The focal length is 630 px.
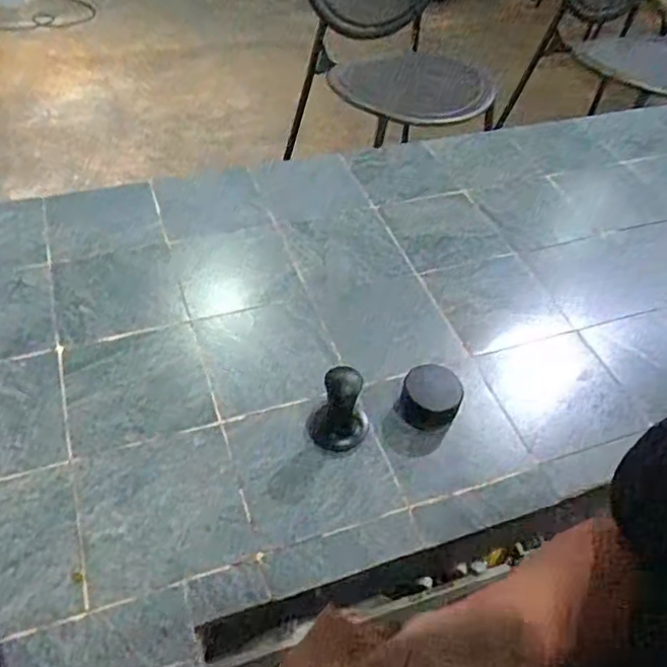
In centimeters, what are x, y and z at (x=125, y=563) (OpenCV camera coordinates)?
(-18.4, 20.3, 56.2)

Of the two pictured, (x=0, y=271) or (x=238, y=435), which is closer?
(x=238, y=435)

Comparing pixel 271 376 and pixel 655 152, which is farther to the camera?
pixel 655 152

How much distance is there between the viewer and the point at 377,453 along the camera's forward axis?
0.65m

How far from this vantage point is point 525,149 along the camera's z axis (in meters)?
1.11

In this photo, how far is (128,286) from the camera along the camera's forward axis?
0.79 meters

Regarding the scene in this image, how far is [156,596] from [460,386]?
0.37m

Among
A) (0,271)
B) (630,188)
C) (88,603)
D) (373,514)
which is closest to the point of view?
(88,603)

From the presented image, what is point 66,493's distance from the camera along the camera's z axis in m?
0.60

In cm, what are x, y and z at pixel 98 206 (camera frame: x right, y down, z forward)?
(-32.7, -17.7, 88.3)

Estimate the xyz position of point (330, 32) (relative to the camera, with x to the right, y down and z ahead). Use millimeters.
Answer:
(-7, -848, 1789)

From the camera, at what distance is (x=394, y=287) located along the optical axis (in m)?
0.83

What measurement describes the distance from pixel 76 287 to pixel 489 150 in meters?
0.71

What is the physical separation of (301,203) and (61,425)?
1.518 feet

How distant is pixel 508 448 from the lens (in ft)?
2.21

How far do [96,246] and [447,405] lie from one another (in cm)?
50.1

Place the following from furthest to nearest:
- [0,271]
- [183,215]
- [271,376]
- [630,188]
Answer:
1. [630,188]
2. [183,215]
3. [0,271]
4. [271,376]

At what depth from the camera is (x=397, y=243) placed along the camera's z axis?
0.89m

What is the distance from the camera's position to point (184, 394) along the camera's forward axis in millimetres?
690

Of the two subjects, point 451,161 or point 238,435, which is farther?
point 451,161

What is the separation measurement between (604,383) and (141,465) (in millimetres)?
529

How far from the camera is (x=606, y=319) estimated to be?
82.3cm

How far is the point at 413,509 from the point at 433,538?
33 mm
